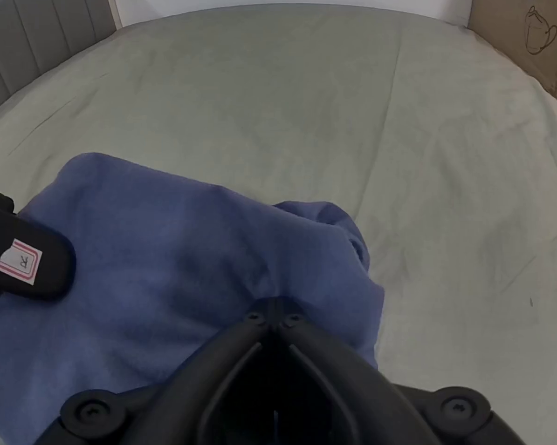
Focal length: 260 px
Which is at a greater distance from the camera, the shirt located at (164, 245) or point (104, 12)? point (104, 12)
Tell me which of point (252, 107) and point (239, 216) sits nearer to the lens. point (239, 216)
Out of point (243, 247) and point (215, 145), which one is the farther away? point (215, 145)
